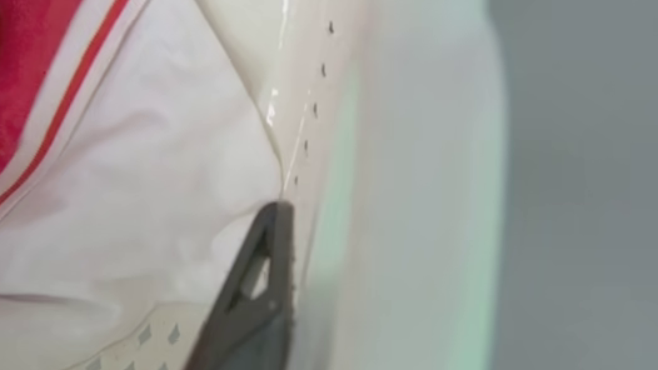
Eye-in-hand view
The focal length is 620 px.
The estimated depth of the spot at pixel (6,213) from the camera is 21.8 cm.
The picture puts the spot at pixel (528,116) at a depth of 21.0 cm.
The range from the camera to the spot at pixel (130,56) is 22.1 cm.
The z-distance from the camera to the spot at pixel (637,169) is 21.0 cm.
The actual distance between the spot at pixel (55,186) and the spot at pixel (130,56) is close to 5.4 cm.
